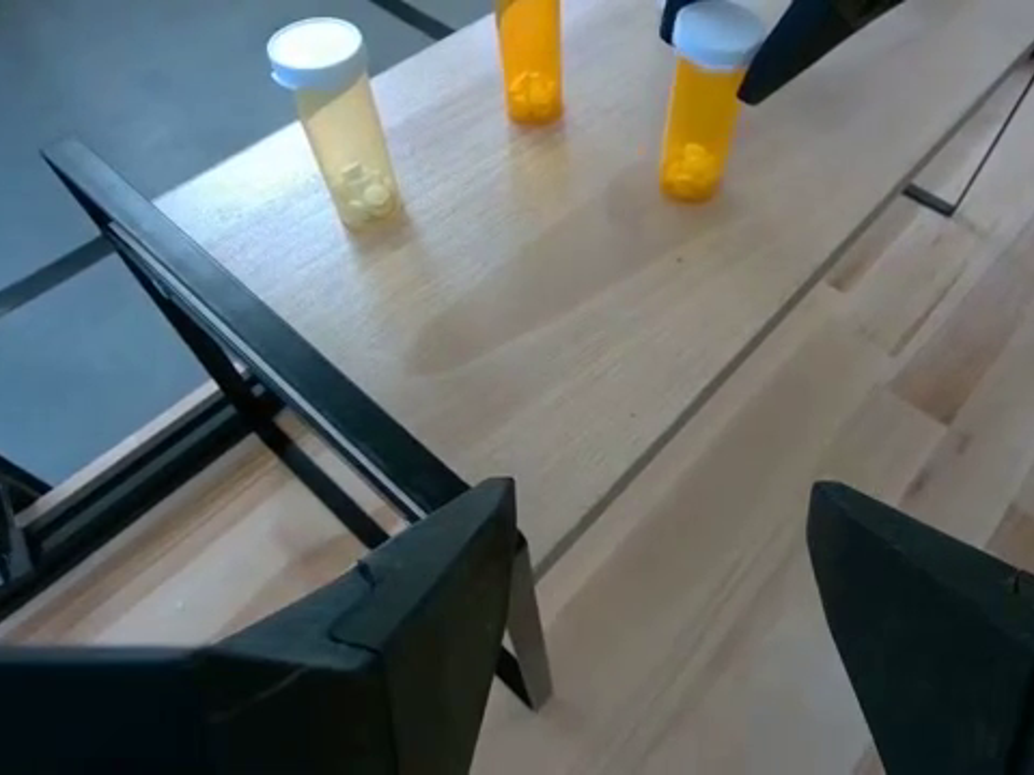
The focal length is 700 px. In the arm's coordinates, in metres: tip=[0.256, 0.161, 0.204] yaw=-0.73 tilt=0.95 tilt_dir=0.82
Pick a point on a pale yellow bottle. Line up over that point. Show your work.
Pale yellow bottle: pixel (317, 54)
Going straight down, the gripper lands at: (628, 736)
Error right in the image ≈ -0.090 m
Error up in the image ≈ 0.138 m
Image right, in the arm's axes = (cos(yaw), sin(yaw)) = (cos(-0.73), sin(-0.73)) = (0.745, -0.667)
Image up, in the arm's axes = (-sin(yaw), cos(yaw)) = (0.667, 0.745)
Move = error right * image right + error up * image up = -0.090 * (0.745, -0.667) + 0.138 * (0.667, 0.745) = (0.025, 0.163) m
Target = tip + move = (0.256, 0.161) + (0.025, 0.163) = (0.281, 0.324) m
Distance to move = sqrt(0.025^2 + 0.163^2) = 0.165 m
Already lined up (within 0.02 m)? 0.165 >= 0.02, so no
